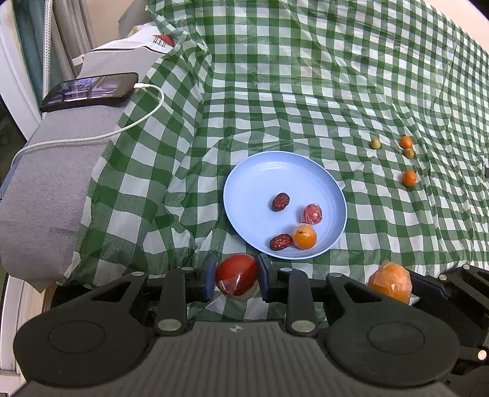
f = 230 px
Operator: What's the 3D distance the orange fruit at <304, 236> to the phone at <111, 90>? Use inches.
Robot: Around 14 inches
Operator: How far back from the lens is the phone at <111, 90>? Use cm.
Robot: Around 26 centimeters
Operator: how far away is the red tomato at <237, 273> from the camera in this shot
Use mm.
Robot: Around 130 millimeters
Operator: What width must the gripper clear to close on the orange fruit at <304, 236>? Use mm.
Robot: Around 34 millimeters
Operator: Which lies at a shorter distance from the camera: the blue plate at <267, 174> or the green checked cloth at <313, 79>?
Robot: The blue plate
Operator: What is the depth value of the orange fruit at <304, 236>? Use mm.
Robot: Around 302 millimeters
